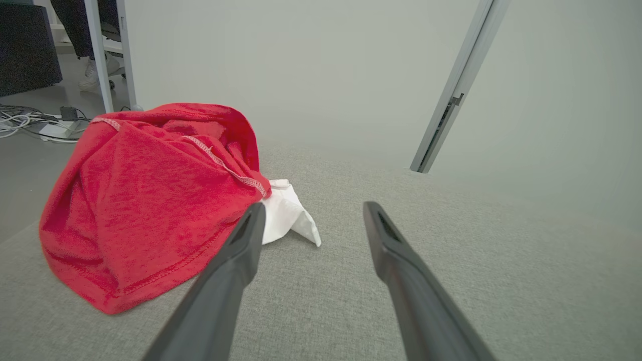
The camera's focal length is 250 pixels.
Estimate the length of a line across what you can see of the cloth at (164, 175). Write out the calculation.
True size ~ 21.8 cm
Edges: (66, 283), (227, 107)
Size in pixels = sqrt((227 - 66)**2 + (283 - 107)**2) = 239 px
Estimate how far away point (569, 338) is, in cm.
20.9
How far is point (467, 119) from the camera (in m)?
0.746
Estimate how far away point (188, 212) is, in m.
0.214
